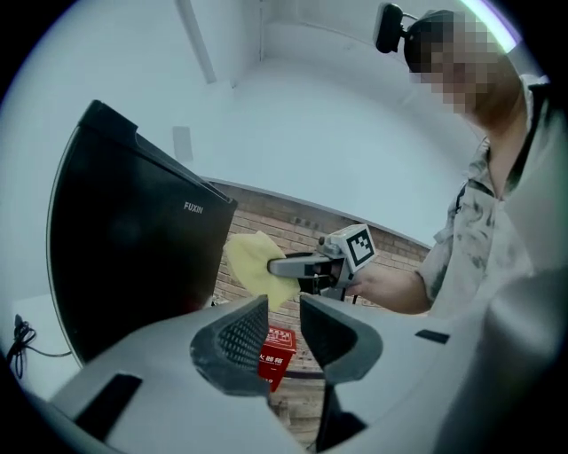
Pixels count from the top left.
The camera is separated from the red box at (274, 351) by 64.1 cm.
As for the spot at pixel (336, 130) and the spot at pixel (236, 311), the farther away is the spot at pixel (336, 130).
The z-distance from the camera to the spot at pixel (295, 308) is 87.3 cm.
The z-distance from the camera to the spot at pixel (282, 182) is 77.0 cm.
The depth at the spot at pixel (257, 199) is 92.3 cm.
From the look of it, the spot at pixel (297, 187) is 77.2 cm from the camera.
The spot at pixel (335, 136) appears at a camera distance of 77.1 cm.
